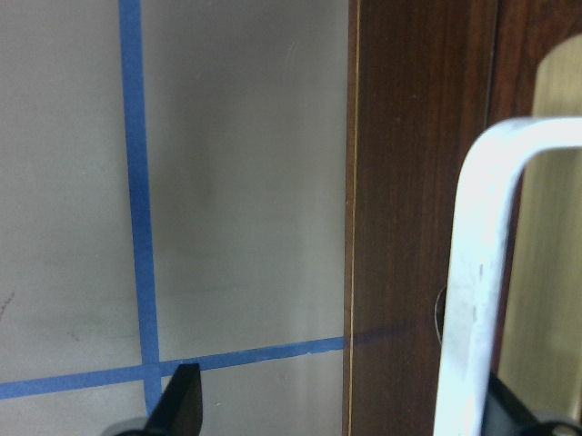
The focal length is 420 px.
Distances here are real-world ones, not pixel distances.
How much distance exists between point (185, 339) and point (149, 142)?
0.120m

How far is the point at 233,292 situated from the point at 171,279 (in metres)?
0.038

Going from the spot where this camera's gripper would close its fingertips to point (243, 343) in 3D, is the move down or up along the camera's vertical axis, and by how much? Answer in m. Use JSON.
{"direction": "down", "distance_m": 0.023}

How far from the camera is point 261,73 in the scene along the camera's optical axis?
23.5cm

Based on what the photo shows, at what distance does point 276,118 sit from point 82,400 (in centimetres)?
20.1

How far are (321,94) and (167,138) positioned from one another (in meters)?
0.092

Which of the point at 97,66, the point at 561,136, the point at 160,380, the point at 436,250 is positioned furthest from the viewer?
the point at 160,380

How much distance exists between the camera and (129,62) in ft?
0.701

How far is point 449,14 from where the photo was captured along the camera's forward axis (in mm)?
162

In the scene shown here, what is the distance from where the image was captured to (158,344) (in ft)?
0.835

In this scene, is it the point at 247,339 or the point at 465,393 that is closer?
the point at 465,393

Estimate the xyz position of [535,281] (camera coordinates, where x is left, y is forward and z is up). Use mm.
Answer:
(-73, 128, -19)

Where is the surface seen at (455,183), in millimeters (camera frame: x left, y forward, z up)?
(-65, 170, 15)

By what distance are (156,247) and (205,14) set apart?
12.9cm

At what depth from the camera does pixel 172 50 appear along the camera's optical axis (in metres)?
0.219

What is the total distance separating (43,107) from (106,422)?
186mm

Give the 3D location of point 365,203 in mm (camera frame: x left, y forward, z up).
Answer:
(-41, 244, 10)

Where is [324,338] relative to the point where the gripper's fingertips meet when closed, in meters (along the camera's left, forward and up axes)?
(-0.009, 0.130, -0.024)

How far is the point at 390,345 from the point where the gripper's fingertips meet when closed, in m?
0.085

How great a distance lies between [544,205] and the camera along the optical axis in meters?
0.122

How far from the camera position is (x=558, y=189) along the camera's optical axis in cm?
11.7

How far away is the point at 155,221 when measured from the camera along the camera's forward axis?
0.777 feet

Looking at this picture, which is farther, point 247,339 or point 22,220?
point 247,339

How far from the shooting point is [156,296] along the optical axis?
0.247 m

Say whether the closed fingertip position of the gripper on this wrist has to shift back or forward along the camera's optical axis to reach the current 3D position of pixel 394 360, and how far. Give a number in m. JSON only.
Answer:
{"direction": "forward", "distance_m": 0.071}

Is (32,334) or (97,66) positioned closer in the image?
(97,66)

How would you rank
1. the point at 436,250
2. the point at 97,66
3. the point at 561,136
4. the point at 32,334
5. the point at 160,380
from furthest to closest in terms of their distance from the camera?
the point at 160,380, the point at 32,334, the point at 97,66, the point at 436,250, the point at 561,136
